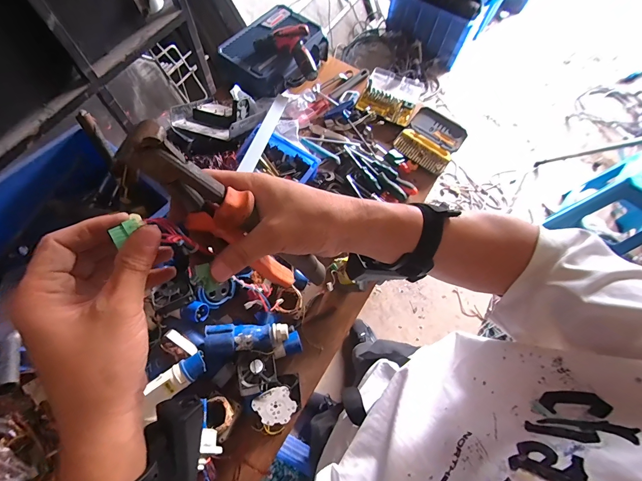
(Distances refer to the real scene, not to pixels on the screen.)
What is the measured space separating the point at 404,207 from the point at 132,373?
227mm

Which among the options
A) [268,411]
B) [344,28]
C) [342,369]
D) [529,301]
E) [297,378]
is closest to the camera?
[529,301]

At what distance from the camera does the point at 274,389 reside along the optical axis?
2.405ft

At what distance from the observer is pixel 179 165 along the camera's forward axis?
0.201 meters

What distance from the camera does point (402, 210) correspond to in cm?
26.4

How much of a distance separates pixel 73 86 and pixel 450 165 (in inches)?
73.79

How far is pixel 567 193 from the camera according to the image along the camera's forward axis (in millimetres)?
2154

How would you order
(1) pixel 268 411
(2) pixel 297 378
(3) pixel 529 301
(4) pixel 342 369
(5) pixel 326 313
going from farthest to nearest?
(4) pixel 342 369, (5) pixel 326 313, (2) pixel 297 378, (1) pixel 268 411, (3) pixel 529 301

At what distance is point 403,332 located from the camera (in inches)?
61.17

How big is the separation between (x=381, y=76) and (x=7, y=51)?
1.060 metres

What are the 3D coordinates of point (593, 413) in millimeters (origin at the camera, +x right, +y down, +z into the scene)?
(212, 134, 240)

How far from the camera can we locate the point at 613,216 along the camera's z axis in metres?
1.953

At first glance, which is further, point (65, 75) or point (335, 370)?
point (335, 370)

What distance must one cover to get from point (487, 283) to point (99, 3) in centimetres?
111.9

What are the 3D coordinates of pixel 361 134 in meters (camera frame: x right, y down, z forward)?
(0.139, -0.361, 1.061)

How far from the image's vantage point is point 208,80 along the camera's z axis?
4.070ft

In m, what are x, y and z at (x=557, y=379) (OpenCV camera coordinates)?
(0.209, 0.122, 0.273)

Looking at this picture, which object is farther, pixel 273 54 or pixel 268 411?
pixel 273 54

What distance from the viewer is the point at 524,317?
1.048ft

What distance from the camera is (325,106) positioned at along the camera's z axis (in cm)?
108.3

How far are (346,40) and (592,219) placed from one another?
80.80 inches

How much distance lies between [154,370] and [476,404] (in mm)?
646

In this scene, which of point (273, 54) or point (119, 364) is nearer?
point (119, 364)
